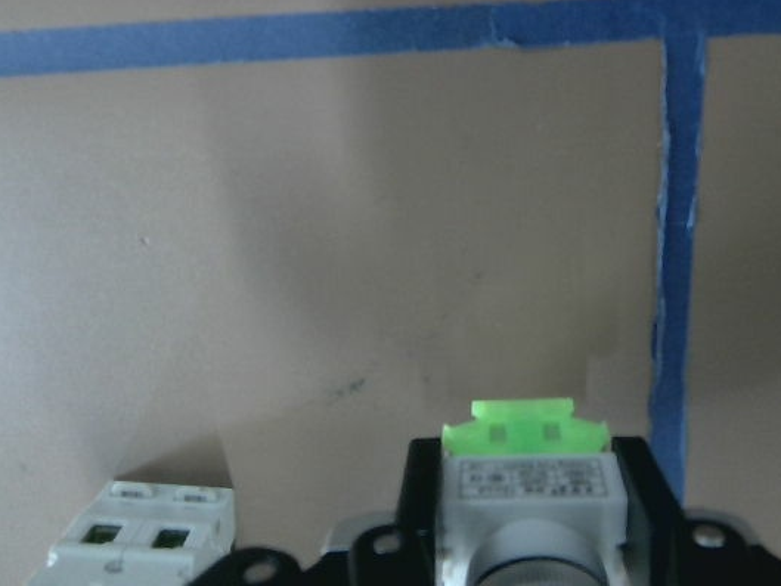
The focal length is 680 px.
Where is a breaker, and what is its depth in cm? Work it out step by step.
Pixel: (145, 527)
Edges: (64, 533), (235, 533)
Apparent size = 235 - 64 = 171 px
Actual size ≈ 4.3 cm
Depth = focal length × actual size / apparent size = 680 × 4.3 / 171 = 17.1 cm
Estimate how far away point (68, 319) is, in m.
0.177
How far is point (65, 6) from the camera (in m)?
0.151
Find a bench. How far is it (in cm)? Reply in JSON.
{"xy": [366, 248], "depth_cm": 17.0}
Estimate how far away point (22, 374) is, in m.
0.183
